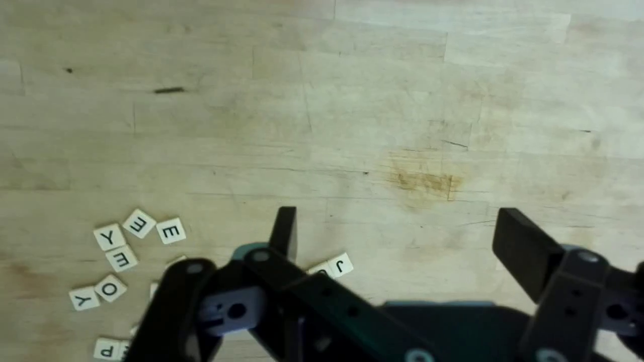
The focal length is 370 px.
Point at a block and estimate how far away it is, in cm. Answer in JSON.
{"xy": [139, 222], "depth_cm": 29.2}
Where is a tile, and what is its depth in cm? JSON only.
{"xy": [108, 234], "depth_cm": 29.0}
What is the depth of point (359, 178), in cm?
31.3
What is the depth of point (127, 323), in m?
0.317
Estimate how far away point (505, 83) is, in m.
0.308
